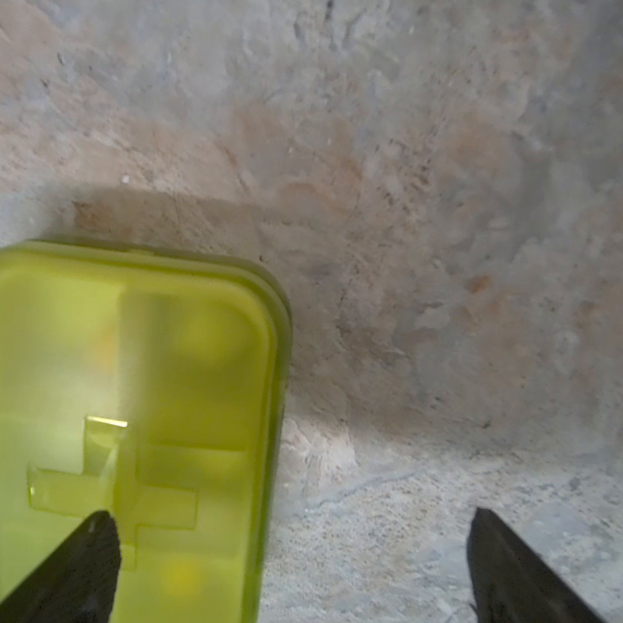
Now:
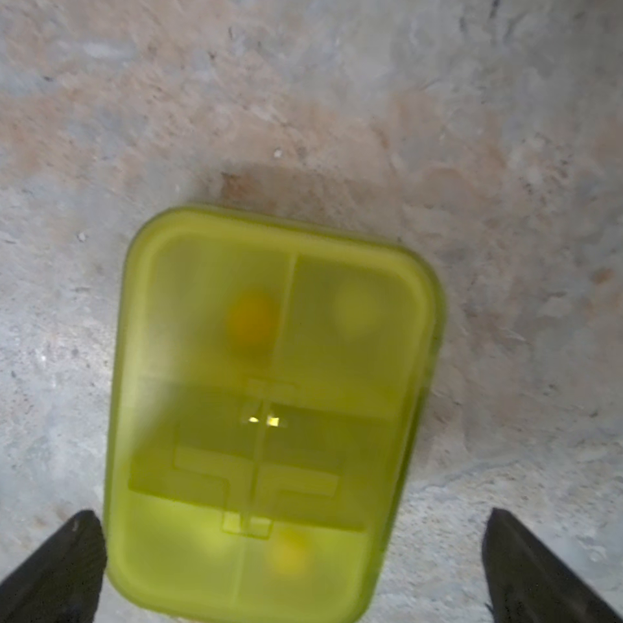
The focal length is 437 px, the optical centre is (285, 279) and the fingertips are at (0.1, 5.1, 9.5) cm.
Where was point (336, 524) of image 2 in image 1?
[210, 548]
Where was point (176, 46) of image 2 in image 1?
[8, 76]
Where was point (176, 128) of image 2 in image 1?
[21, 160]
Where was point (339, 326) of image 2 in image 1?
[184, 356]
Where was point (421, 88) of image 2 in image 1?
[263, 100]
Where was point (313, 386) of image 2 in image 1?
[167, 416]
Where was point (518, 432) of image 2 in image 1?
[409, 445]
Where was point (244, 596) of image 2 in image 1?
out of view
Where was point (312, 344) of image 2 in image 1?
[160, 375]
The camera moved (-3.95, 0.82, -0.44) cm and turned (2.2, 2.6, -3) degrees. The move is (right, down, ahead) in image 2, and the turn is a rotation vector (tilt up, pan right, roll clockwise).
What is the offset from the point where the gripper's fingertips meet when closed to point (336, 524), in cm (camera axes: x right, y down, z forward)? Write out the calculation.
Match in image 1: (210, 548)
Lens distortion: small
Without the rotation = (210, 548) rotated by (-2.2, -2.6, 3) degrees = (172, 569)
Shift in x = 172 − 336 = -164 px
Pixels from centre = 172 − 285 = -113 px
Depth = (focal length × move right − pixels from centre × move ahead) / shift = (437 × (-3.95) − (-113) × (-0.44)) / (-164) = (-1726.15 − 49.72) / (-164) = -1775.87 / (-164) = 10.8 cm
Right of the camera ≈ 1.3 cm
Down from the camera ≈ 5.6 cm
From the fingertips = (right, down, depth) − fingertips = (1.3, 5.6, 10.8) − (0.1, 5.1, 9.5) = (1.2, 0.5, 1.3) cm
Between the fingers? maybe
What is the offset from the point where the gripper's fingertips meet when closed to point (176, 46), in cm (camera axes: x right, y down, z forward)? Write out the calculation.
Match in image 1: (8, 76)
Lens distortion: small
Without the rotation = (8, 76) rotated by (-2.2, -2.6, 3) degrees = (-4, 76)
Shift in x = -4 − 176 = -180 px
Pixels from centre = -4 − 285 = -289 px
Depth = (focal length × move right − pixels from centre × move ahead) / shift = (437 × (-3.95) − (-289) × (-0.44)) / (-180) = (-1726.15 − 127.16) / (-180) = -1853.31 / (-180) = 10.3 cm
Right of the camera ≈ -2.6 cm
Down from the camera ≈ -5.1 cm
From the fingertips = (right, down, depth) − fingertips = (-2.6, -5.1, 10.3) − (0.1, 5.1, 9.5) = (-2.7, -10.2, 0.8) cm
Between the fingers? no
